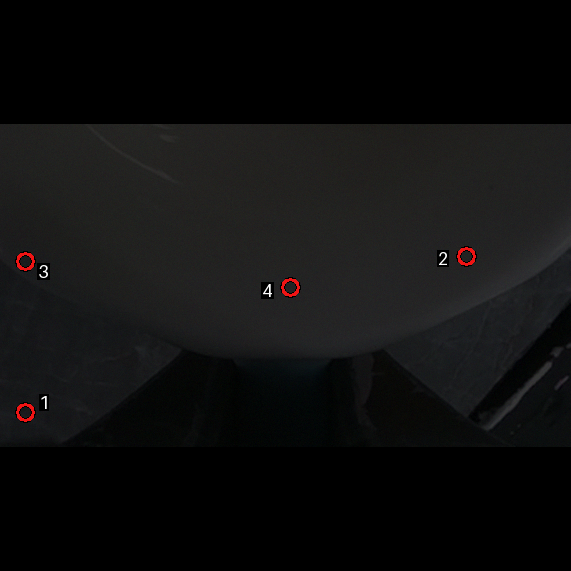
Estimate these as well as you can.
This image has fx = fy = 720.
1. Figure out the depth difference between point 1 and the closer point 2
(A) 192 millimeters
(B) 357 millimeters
A
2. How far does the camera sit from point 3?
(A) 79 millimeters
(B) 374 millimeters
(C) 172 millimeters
A
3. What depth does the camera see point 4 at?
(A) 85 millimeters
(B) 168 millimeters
A
